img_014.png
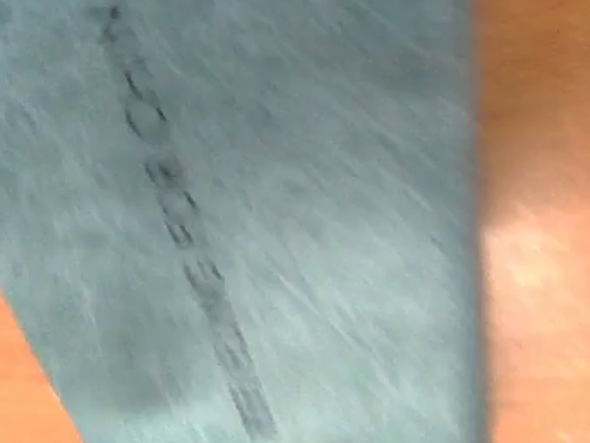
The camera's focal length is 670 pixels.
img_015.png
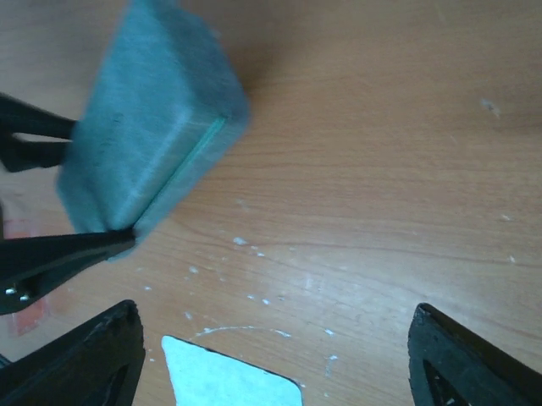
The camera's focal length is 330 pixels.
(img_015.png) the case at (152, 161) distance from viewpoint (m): 0.146
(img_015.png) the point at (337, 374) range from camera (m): 0.205
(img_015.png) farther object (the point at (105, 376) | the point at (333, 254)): point at (333, 254)
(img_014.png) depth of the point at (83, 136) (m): 0.075
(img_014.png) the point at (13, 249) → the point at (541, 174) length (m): 0.079
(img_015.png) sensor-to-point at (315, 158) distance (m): 0.173
